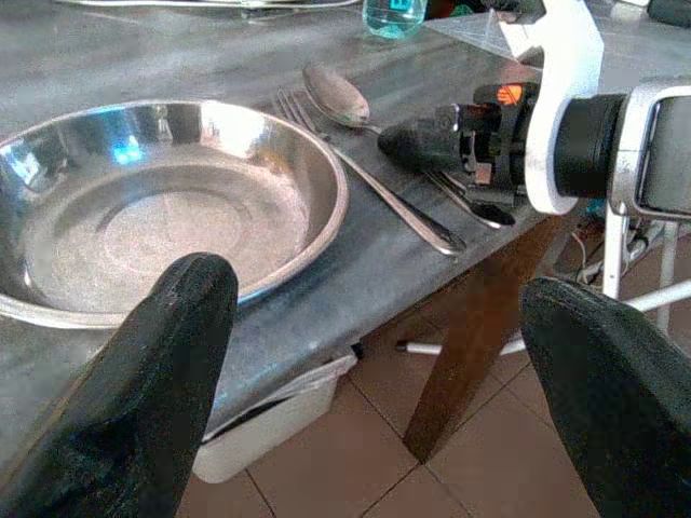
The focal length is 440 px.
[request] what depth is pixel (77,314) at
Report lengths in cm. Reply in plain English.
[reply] Close to 13.7 centimetres.
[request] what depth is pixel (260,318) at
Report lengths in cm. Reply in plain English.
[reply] Close to 18.0 centimetres.
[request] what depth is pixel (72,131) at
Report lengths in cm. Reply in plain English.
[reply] Close to 21.8 centimetres.
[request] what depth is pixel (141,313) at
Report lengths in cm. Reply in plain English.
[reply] Close to 7.1 centimetres.
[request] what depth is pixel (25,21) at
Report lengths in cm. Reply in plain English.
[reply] Close to 40.5 centimetres.
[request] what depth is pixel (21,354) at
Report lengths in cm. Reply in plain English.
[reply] Close to 15.7 centimetres.
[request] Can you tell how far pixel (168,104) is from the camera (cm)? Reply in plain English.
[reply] About 23.9 centimetres from the camera.
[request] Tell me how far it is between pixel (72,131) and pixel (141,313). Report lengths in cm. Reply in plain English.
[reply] Looks like 19.4 centimetres.
